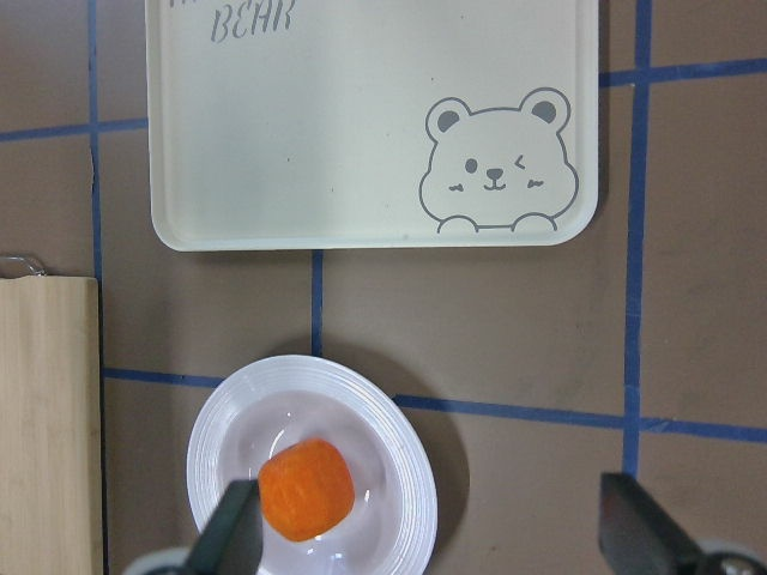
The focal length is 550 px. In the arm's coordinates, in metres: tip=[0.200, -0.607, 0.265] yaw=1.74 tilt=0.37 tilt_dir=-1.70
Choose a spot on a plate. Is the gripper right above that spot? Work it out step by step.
Plate: at (328, 122)
Going straight down, the gripper lands at: (530, 369)
Offset right in the picture: about -0.154 m
Offset up in the picture: about 0.198 m
Picture right, in the arm's axes = (cos(yaw), sin(yaw)) = (cos(1.74), sin(1.74)) = (-0.168, 0.986)
Picture up, in the arm's axes = (-sin(yaw), cos(yaw)) = (-0.986, -0.168)
Move = offset right * picture right + offset up * picture up = -0.154 * (-0.168, 0.986) + 0.198 * (-0.986, -0.168) = (-0.169, -0.185) m
New position = tip + move = (0.200, -0.607) + (-0.169, -0.185) = (0.031, -0.792) m
Distance to move = sqrt((-0.169)^2 + (-0.185)^2) = 0.251 m
Lined up (within 0.02 m)? 0.251 >= 0.02, so no
